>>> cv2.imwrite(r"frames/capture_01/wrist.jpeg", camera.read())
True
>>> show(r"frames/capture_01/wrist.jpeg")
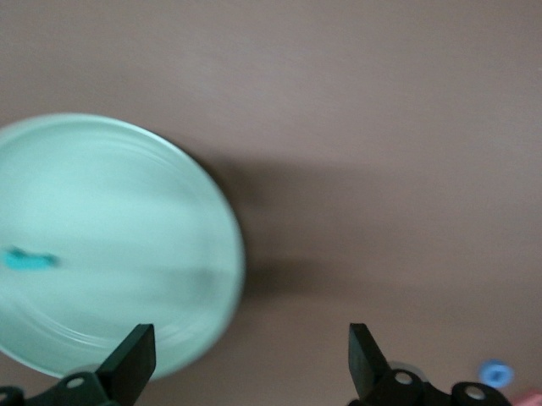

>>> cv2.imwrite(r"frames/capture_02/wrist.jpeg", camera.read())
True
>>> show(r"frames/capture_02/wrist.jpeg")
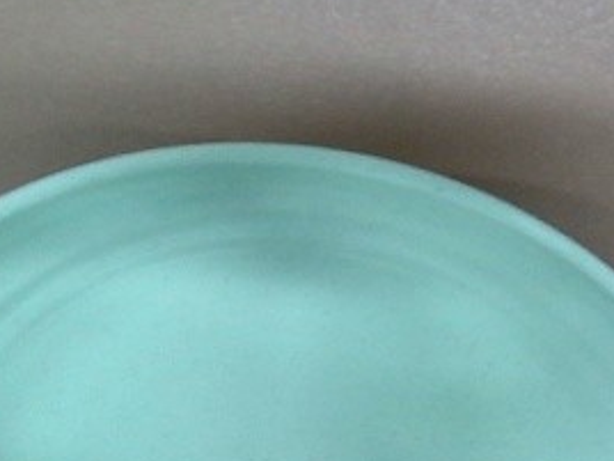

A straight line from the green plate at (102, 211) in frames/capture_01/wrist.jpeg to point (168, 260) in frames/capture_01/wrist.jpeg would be 6.0 cm long.
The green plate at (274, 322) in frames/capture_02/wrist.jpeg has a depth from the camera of 17.8 cm.
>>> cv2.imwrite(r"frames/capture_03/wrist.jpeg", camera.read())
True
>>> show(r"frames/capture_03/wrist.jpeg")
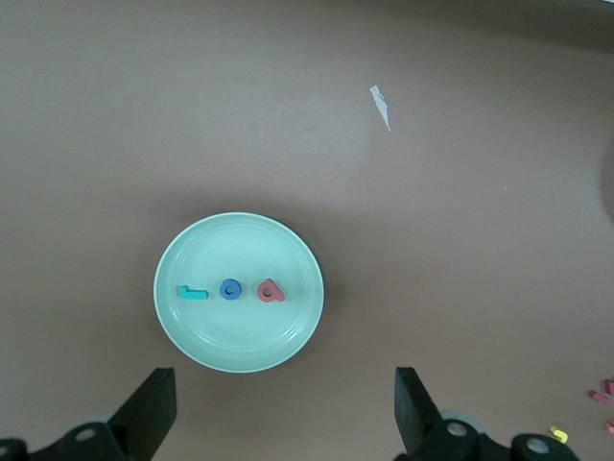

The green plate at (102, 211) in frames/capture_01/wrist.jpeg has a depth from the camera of 24.1 cm.
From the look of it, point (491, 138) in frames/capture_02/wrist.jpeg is 17.2 cm from the camera.
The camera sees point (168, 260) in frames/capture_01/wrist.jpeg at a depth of 25.2 cm.
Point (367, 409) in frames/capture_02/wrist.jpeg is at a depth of 17.9 cm.
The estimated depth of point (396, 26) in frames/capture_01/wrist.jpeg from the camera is 22.8 cm.
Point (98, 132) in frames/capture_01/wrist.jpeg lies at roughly 21.7 cm from the camera.
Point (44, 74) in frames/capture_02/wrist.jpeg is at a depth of 18.0 cm.
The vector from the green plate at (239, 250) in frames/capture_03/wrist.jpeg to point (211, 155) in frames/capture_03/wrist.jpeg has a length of 11.5 cm.
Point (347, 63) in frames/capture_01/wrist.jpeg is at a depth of 23.2 cm.
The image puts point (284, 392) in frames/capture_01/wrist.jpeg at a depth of 29.2 cm.
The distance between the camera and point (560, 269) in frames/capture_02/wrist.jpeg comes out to 15.4 cm.
